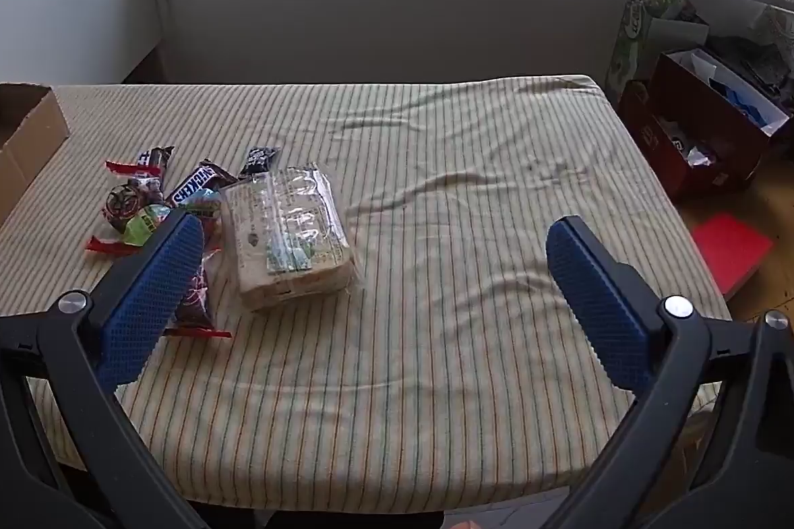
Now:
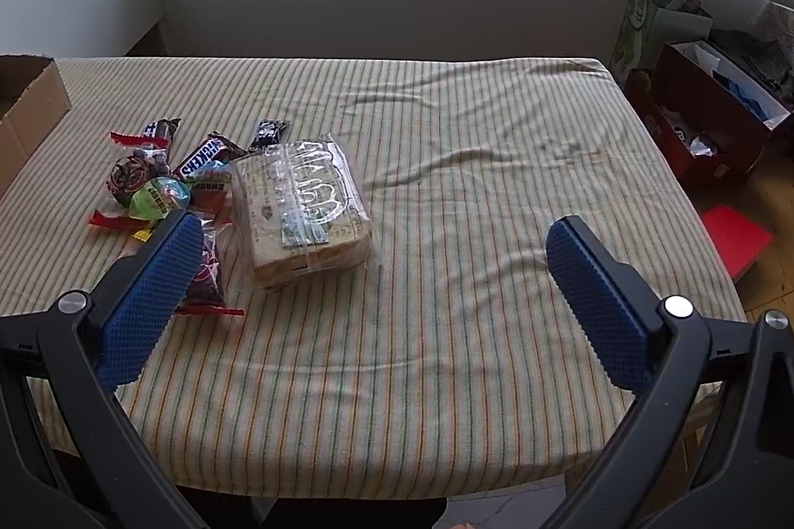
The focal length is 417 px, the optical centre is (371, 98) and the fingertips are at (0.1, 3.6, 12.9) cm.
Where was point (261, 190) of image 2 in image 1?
[247, 217]
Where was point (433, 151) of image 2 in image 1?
[419, 176]
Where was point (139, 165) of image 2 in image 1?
[133, 193]
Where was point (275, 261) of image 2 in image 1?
[260, 287]
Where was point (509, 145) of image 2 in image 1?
[495, 167]
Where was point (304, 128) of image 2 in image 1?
[293, 155]
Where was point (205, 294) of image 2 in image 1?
[195, 317]
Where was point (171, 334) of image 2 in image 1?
[164, 354]
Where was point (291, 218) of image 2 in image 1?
[275, 245]
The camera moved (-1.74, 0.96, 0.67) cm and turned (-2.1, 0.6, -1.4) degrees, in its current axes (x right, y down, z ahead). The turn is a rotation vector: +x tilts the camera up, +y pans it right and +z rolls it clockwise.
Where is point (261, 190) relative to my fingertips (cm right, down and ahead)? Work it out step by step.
Match in image 1: (247, 217)
Lens distortion: too large to triangulate
Depth ≈ 27.5 cm
Right of the camera ≈ -7.6 cm
Down from the camera ≈ 6.3 cm
Offset = (right, down, depth) − fingertips = (-7.6, 6.3, 27.5) − (0.1, 3.6, 12.9) = (-7.7, 2.7, 14.6) cm
Would closing now pinch that exact spot? no
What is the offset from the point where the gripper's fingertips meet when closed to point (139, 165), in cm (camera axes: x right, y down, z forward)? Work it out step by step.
Match in image 1: (133, 193)
Lens distortion: too large to triangulate
Depth ≈ 29.0 cm
Right of the camera ≈ -18.4 cm
Down from the camera ≈ 5.3 cm
Offset = (right, down, depth) − fingertips = (-18.4, 5.3, 29.0) − (0.1, 3.6, 12.9) = (-18.5, 1.7, 16.1) cm
Would closing now pinch that exact spot? no
